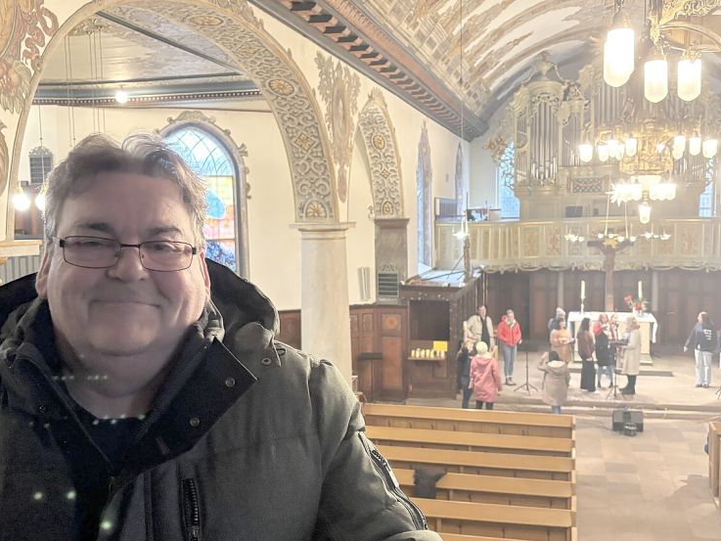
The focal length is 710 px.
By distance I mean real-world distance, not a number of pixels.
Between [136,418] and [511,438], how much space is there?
7.46 meters

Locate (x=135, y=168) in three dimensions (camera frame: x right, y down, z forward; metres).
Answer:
(-0.40, -0.18, 1.23)

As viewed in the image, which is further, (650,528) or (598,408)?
(598,408)

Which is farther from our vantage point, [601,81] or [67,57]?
[601,81]

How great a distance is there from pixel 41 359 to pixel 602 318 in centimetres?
1416

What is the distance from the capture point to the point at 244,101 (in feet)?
42.7

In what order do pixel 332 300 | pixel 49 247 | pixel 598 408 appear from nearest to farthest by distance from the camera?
pixel 49 247 < pixel 332 300 < pixel 598 408

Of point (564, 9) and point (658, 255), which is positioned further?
point (658, 255)

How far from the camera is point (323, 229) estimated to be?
9.29m

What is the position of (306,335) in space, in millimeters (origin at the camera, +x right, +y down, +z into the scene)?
(-733, 876, 9544)

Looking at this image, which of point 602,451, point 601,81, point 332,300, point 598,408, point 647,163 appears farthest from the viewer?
point 601,81

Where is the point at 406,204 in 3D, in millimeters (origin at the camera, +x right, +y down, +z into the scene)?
(886, -1273, 13766)

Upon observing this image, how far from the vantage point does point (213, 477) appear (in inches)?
47.5

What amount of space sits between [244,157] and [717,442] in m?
9.06

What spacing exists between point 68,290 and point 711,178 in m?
18.8

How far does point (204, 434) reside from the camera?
3.97 feet

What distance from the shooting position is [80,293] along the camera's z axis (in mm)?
1196

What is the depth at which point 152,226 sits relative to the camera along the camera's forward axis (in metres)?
1.22

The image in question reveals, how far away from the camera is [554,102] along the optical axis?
1776cm

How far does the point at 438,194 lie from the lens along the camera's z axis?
57.5ft

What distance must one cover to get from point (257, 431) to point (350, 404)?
0.63ft

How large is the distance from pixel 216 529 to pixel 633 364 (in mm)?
14064

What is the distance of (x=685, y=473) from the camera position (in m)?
10.2
